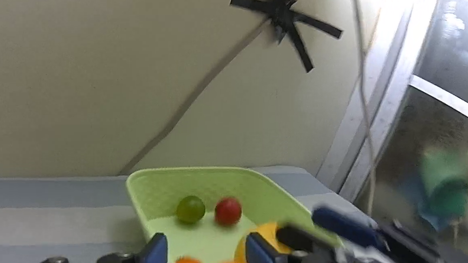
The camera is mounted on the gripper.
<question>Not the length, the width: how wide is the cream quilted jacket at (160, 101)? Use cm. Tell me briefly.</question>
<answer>I can't find the cream quilted jacket in this picture.</answer>
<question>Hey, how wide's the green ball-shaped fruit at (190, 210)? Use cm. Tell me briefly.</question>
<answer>The width of the green ball-shaped fruit at (190, 210) is 3.4 cm.</answer>
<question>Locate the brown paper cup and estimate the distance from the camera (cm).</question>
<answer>I can't spot any brown paper cup.</answer>
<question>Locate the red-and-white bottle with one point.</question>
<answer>This image doesn't seem to have a red-and-white bottle in it.</answer>
